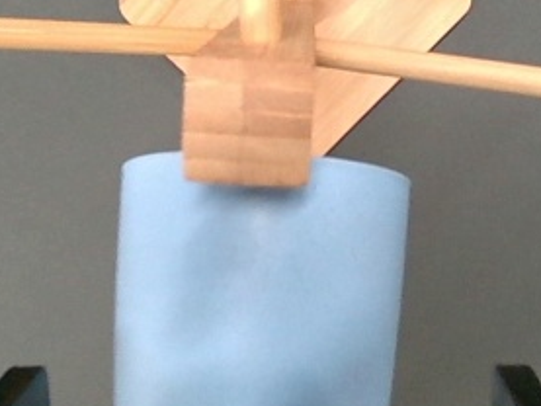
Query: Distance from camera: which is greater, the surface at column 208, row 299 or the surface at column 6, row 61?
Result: surface at column 6, row 61
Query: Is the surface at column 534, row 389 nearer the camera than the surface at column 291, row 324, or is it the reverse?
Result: surface at column 534, row 389
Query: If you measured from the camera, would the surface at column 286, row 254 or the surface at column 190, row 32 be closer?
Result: surface at column 286, row 254
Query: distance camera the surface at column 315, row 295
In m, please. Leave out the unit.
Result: 0.173
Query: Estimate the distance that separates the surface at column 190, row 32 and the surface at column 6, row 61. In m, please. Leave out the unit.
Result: 0.284
